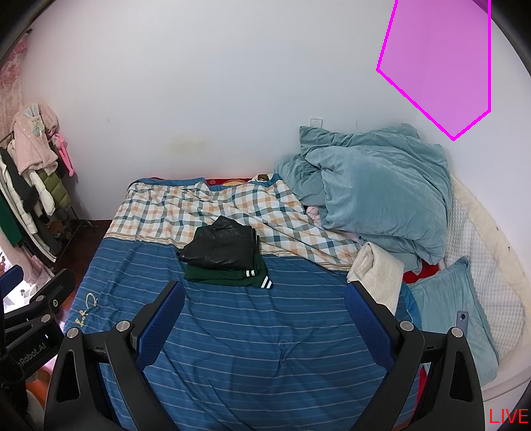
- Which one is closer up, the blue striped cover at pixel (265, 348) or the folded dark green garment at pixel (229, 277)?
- The blue striped cover
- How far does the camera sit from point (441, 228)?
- 77.9 cm
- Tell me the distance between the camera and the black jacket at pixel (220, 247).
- 91.0 cm
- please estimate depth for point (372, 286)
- 84.3 cm
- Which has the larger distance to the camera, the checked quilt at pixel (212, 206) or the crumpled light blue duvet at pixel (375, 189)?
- The checked quilt
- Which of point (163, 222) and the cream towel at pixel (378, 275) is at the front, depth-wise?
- The cream towel at pixel (378, 275)
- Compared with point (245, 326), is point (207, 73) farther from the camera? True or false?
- True
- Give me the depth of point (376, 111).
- 116.2 cm
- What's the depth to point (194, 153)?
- 129.7 cm
